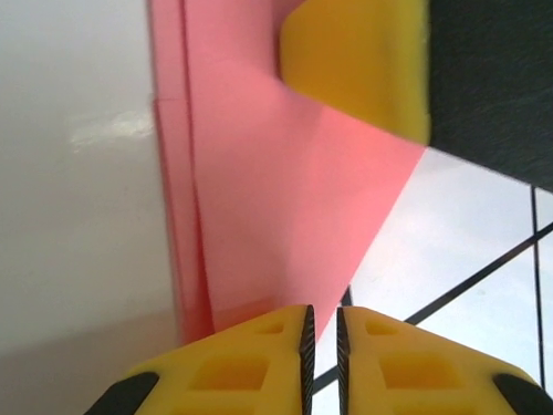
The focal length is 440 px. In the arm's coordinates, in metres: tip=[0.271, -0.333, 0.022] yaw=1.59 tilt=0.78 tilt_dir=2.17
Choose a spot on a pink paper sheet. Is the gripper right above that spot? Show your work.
Pink paper sheet: at (295, 183)
Where the gripper would land: (290, 307)
Offset right in the picture: about 0.003 m
Offset up in the picture: about 0.030 m
Picture right, in the arm's axes = (cos(yaw), sin(yaw)) = (cos(1.59), sin(1.59)) = (-0.019, 1.000)
Picture up, in the arm's axes = (-sin(yaw), cos(yaw)) = (-1.000, -0.019)
Move = offset right * picture right + offset up * picture up = 0.003 * (-0.019, 1.000) + 0.030 * (-1.000, -0.019) = (-0.030, 0.002) m
Target = tip + move = (0.271, -0.333) + (-0.030, 0.002) = (0.241, -0.331) m
Distance to move = sqrt((-0.030)^2 + 0.002^2) = 0.030 m
Lined up (within 0.02 m)? 0.030 >= 0.02, so no
